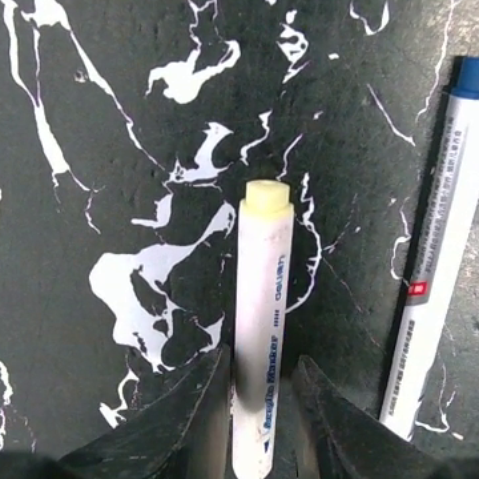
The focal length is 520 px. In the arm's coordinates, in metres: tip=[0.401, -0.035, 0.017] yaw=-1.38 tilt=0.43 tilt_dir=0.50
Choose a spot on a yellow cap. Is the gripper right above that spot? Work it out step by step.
Yellow cap: at (268, 197)
Spot straight below the gripper: (259, 361)
Error right in the picture ≈ 0.004 m
Error up in the picture ≈ 0.050 m
Picture right, in the arm's axes = (cos(yaw), sin(yaw)) = (cos(-1.38), sin(-1.38)) = (0.190, -0.982)
Picture up, in the arm's axes = (-sin(yaw), cos(yaw)) = (0.982, 0.190)
Move = error right * picture right + error up * picture up = 0.004 * (0.190, -0.982) + 0.050 * (0.982, 0.190) = (0.050, 0.006) m
Goal = tip + move = (0.401, -0.035) + (0.050, 0.006) = (0.451, -0.029) m
Length of the move = sqrt(0.050^2 + 0.006^2) = 0.050 m
Lined up (within 0.02 m)? 0.050 >= 0.02, so no
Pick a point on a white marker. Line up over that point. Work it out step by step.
White marker: at (475, 108)
Spot straight below the gripper: (259, 361)
Error right in the picture ≈ 0.046 m
Error up in the picture ≈ 0.071 m
Picture right, in the arm's axes = (cos(yaw), sin(yaw)) = (cos(-1.38), sin(-1.38)) = (0.190, -0.982)
Picture up, in the arm's axes = (-sin(yaw), cos(yaw)) = (0.982, 0.190)
Move = error right * picture right + error up * picture up = 0.046 * (0.190, -0.982) + 0.071 * (0.982, 0.190) = (0.078, -0.032) m
Goal = tip + move = (0.401, -0.035) + (0.078, -0.032) = (0.479, -0.067) m
Length of the move = sqrt(0.078^2 + (-0.032)^2) = 0.084 m
Already lined up (within 0.02 m)? 0.084 >= 0.02, so no
